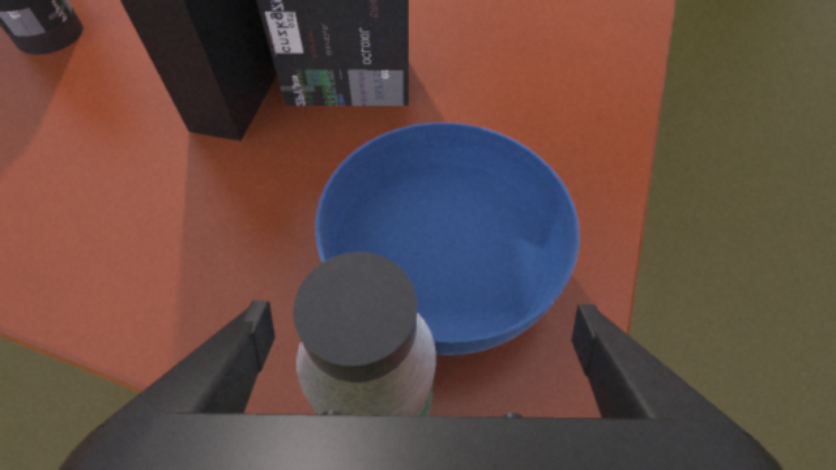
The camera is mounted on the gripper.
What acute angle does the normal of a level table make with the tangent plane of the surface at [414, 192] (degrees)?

90 degrees

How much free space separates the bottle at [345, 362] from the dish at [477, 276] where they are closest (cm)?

0.4cm

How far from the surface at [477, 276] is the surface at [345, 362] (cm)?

14.5cm

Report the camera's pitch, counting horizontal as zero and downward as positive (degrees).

58 degrees

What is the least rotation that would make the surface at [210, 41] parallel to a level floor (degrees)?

90 degrees

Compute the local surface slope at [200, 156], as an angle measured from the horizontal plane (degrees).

0 degrees

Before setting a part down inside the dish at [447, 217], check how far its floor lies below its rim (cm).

3.2cm

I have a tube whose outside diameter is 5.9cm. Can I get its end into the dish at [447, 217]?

yes

